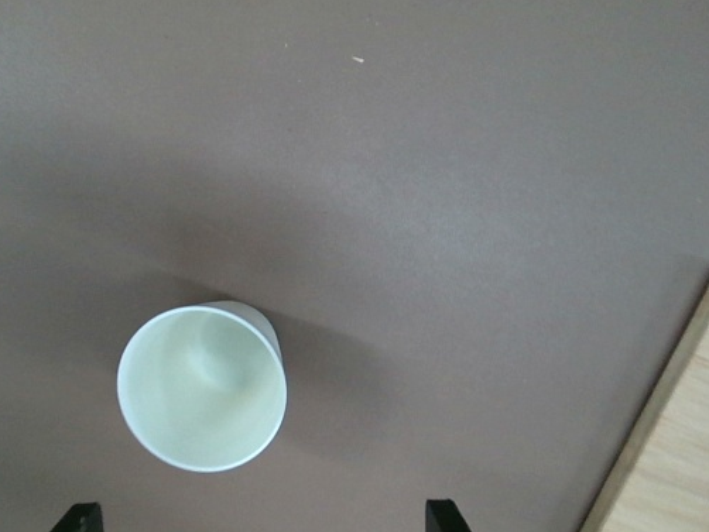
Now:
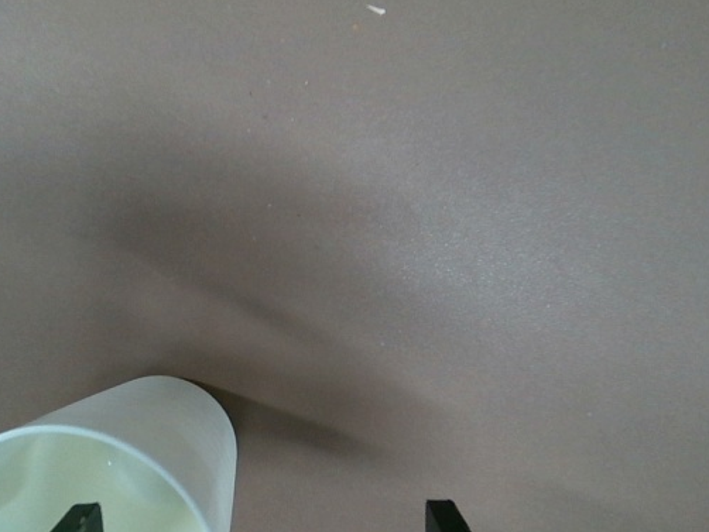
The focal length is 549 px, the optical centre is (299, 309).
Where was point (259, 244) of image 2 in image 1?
[288, 212]
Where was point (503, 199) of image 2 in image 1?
[443, 177]
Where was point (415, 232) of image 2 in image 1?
[389, 200]
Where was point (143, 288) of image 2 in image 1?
[214, 244]
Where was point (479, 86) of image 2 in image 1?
[425, 106]
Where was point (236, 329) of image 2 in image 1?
[276, 269]
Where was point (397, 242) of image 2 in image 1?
[377, 207]
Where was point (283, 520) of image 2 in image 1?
[310, 395]
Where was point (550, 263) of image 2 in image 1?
[475, 216]
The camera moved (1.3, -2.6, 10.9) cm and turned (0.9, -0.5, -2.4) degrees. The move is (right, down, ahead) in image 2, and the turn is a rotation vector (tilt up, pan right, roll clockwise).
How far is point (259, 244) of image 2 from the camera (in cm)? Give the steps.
Match in image 1: (288, 212)
Lens distortion: small
Without the rotation = (288, 212) rotated by (-0.9, 0.5, 2.4) degrees = (297, 221)
Parallax in x = 297 - 259 = 38 px
Pixels from centre = 297 - 299 = -2 px
Depth = (focal length * move right - pixels from centre * move ahead) / parallax = (549 * 1.3 - (-2) * 10.9) / 38 = (713.7 - (-21.8)) / 38 = 735.5 / 38 = 19.4 cm
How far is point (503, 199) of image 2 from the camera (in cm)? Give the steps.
Match in image 1: (443, 177)
Lens distortion: small
Without the rotation = (443, 177) rotated by (-0.9, 0.5, 2.4) degrees = (453, 192)
Parallax in x = 453 - 503 = -50 px
Pixels from centre = 453 - 299 = 154 px
Depth = (focal length * move right - pixels from centre * move ahead) / parallax = (549 * 1.3 - 154 * 10.9) / (-50) = (713.7 - 1678.6) / (-50) = -964.9 / (-50) = 19.3 cm
